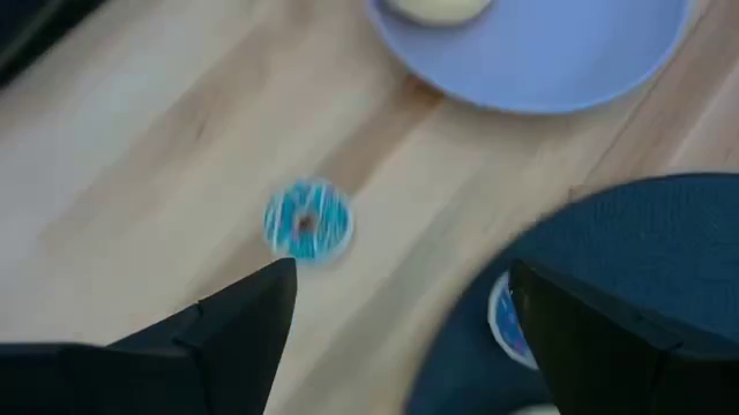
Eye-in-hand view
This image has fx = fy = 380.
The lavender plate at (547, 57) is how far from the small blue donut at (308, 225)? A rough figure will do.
about 7in
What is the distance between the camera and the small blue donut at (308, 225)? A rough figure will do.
about 8in
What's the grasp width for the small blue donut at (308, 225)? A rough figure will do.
about 2in
